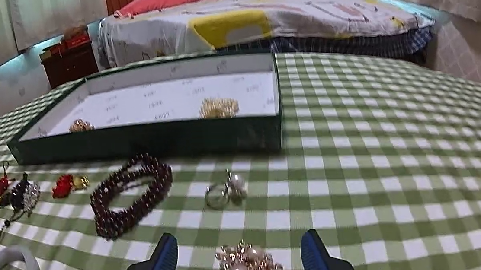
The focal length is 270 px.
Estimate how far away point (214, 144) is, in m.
0.216
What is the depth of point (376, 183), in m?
0.177
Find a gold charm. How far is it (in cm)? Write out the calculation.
Pixel: (213, 107)
Endpoints: (200, 108), (238, 108)
Span in the image = 238 − 200 = 38 px
True span ≈ 3.9 cm
Depth = focal length × true span ÷ span in the image = 270 × 3.9 ÷ 38 = 27.7 cm
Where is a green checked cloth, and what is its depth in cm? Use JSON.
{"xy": [420, 181], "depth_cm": 17.1}
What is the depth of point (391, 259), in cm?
12.8
